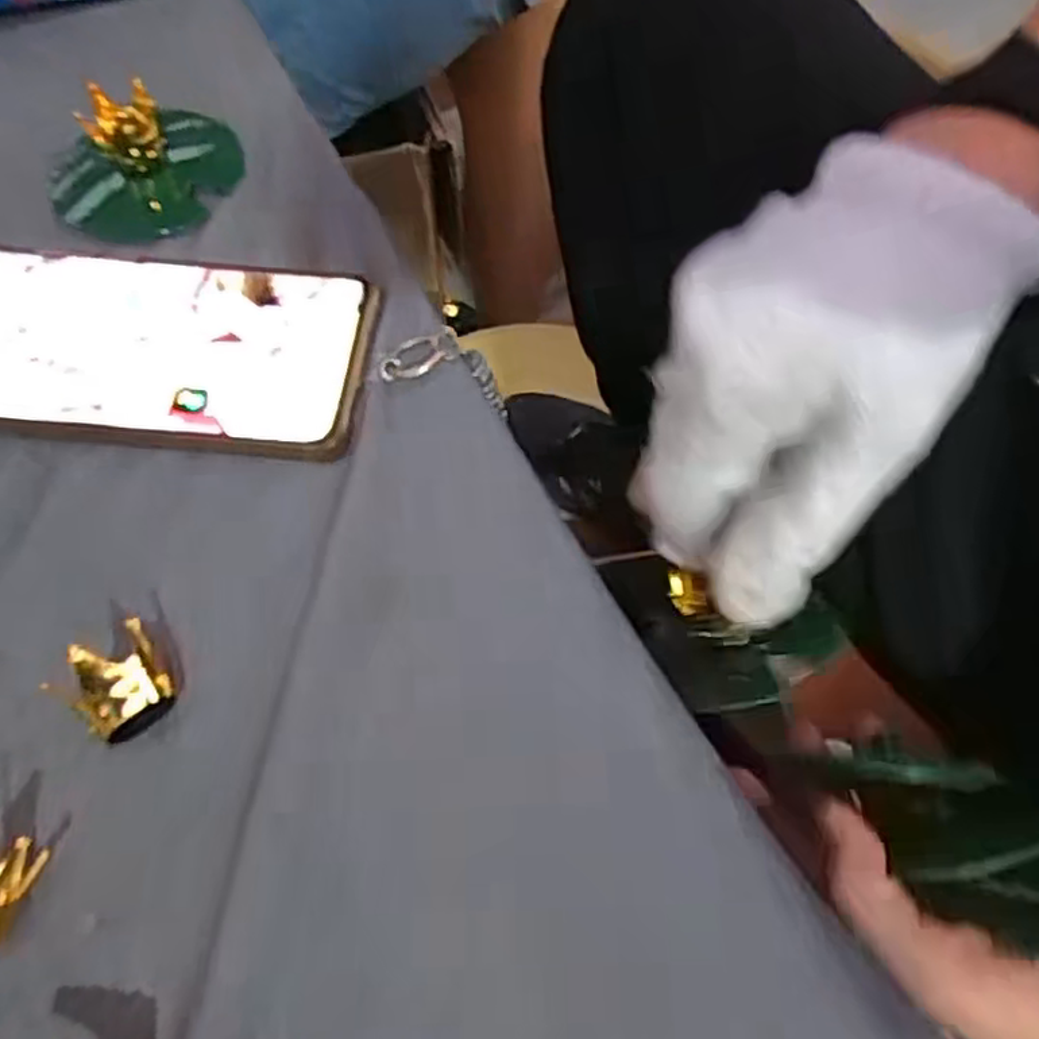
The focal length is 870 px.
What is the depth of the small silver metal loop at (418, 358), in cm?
31.1
